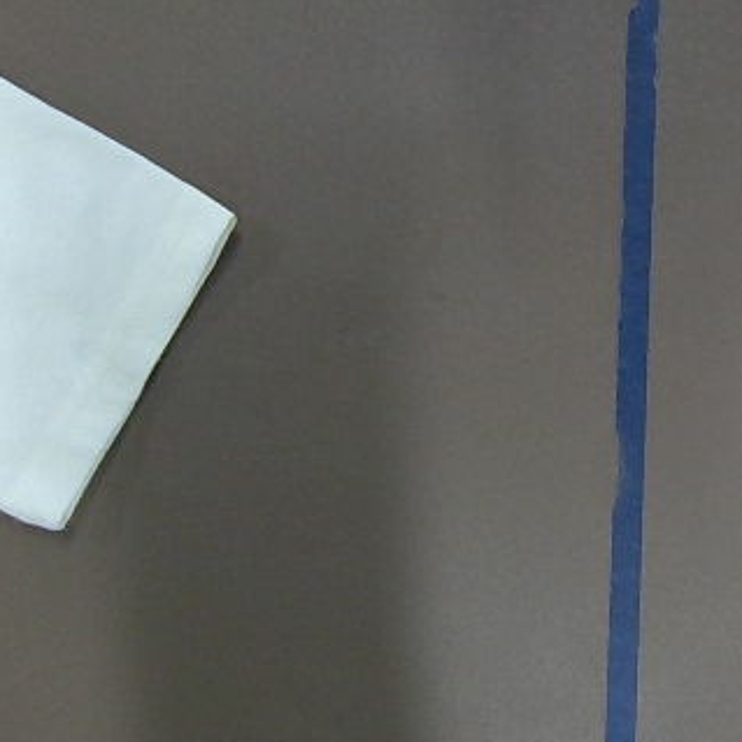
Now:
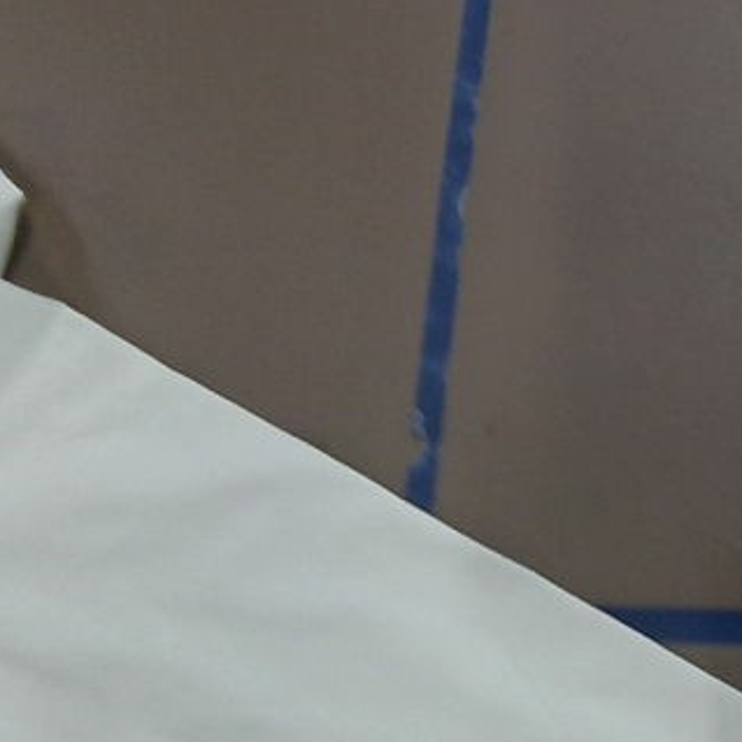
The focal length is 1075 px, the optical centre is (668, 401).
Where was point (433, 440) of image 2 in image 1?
out of view
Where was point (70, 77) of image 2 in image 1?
out of view
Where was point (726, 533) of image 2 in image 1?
out of view
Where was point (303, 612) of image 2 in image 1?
out of view
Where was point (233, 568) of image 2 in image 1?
out of view
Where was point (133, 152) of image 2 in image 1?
out of view
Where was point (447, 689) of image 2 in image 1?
out of view
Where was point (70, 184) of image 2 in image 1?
out of view
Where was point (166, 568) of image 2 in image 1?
out of view
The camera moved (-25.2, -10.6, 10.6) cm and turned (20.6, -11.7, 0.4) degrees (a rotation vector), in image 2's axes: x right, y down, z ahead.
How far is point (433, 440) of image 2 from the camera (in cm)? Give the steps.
Same point in image 1: out of view, so can't triangulate
Depth ~ 33.6 cm
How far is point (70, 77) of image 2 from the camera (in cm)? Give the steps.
Same point in image 1: out of view, so can't triangulate
Depth ~ 39.7 cm
